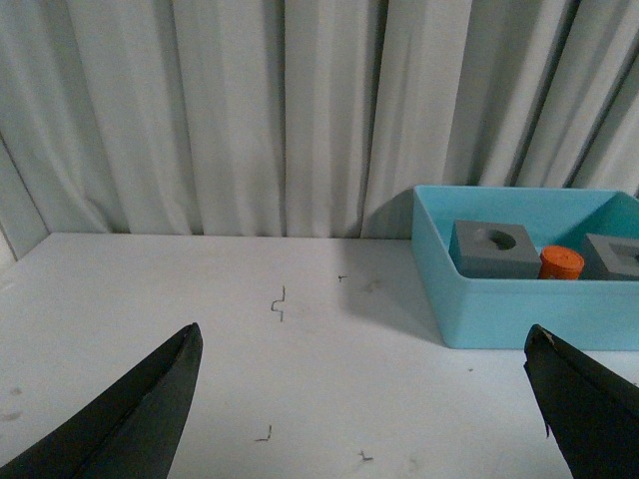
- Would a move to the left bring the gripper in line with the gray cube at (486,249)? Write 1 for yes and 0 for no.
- 0
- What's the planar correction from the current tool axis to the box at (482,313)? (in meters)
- To center the box at (482,313) on the tool axis, the gripper moves 0.162m right and 0.200m down.
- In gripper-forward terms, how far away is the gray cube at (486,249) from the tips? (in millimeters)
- 331mm along the approach axis.
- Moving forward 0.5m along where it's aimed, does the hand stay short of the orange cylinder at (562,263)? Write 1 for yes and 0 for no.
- 0
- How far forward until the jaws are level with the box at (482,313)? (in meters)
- The box at (482,313): 0.246m.
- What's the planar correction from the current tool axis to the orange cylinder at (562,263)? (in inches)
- The in-plane displacement from the gripper axis to the orange cylinder at (562,263) amounts to 10.6in right and 6.9in down.
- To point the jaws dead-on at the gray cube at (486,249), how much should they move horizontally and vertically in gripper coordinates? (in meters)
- Aligning the claw with the gray cube at (486,249) in the gripper's frame takes 0.192m right and 0.173m down.
